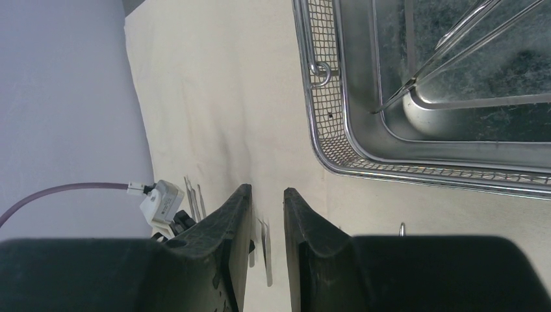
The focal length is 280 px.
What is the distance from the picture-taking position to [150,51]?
56.1cm

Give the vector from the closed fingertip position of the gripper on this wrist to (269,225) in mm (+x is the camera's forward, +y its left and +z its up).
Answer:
(250, 0, -75)

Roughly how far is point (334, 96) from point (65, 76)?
2.229ft

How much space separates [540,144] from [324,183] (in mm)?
176

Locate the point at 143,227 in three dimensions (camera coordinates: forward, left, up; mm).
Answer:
(791, 364, -193)

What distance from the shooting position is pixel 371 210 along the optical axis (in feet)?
0.879

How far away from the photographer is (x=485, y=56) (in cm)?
17.4

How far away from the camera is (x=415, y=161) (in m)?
0.178

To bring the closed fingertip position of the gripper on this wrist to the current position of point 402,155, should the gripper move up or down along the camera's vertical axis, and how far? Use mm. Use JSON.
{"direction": "up", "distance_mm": 21}

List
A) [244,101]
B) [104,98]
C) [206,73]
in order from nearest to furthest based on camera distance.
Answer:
1. [244,101]
2. [206,73]
3. [104,98]

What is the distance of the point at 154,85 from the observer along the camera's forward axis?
23.19 inches

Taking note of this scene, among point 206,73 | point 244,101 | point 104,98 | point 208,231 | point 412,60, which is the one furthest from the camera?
point 104,98

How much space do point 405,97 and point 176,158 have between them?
48.9 centimetres

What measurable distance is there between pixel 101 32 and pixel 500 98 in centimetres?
78.4

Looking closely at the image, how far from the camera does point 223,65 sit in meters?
0.390

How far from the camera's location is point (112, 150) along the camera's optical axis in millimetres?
714

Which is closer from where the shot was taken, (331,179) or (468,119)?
(468,119)

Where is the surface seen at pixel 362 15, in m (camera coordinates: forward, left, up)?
(0.223, -0.072, 0.115)

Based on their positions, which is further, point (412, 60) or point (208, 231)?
point (412, 60)

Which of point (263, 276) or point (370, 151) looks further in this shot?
point (263, 276)

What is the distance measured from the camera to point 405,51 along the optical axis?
0.208 metres

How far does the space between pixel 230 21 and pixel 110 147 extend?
0.523 metres

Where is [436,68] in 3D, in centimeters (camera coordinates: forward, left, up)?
(19.6, -11.5, 6.4)

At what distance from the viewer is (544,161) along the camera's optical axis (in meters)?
0.142

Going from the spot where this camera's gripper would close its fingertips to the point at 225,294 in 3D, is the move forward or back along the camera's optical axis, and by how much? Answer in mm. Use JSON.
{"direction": "back", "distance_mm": 81}

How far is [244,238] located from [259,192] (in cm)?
28.9

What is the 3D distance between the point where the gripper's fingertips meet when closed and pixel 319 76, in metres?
0.100
